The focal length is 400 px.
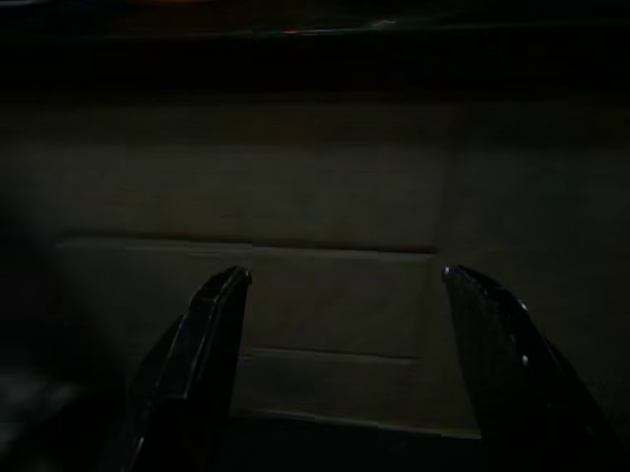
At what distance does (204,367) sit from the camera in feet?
0.236

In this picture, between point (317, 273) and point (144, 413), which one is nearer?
point (144, 413)

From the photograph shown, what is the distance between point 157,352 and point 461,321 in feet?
0.235

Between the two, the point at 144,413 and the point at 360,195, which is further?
the point at 360,195

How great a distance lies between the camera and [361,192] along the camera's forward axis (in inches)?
15.23

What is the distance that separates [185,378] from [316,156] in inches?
12.11

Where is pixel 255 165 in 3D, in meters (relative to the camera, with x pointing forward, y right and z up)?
(0.372, -0.058, 0.064)

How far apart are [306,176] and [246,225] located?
0.315ft

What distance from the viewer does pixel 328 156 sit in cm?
35.9

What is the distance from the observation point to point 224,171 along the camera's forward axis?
37.9 centimetres

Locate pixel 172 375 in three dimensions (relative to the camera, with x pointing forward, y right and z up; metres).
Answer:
(0.068, -0.025, -0.024)

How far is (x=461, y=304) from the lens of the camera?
0.100 m

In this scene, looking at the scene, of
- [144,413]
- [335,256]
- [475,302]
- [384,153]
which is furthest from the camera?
[335,256]

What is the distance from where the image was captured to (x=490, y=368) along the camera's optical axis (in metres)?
0.084

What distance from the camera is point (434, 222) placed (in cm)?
40.9

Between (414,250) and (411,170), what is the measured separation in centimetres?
10.7

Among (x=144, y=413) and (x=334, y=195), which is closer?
(x=144, y=413)

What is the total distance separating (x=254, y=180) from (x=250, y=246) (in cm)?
9.5

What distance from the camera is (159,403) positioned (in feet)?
0.209

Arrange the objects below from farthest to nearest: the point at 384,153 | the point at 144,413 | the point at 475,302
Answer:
the point at 384,153 > the point at 475,302 > the point at 144,413

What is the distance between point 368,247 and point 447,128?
15.9 cm

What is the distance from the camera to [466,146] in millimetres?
343

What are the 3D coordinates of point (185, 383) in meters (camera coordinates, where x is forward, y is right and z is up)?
(0.067, -0.022, -0.025)
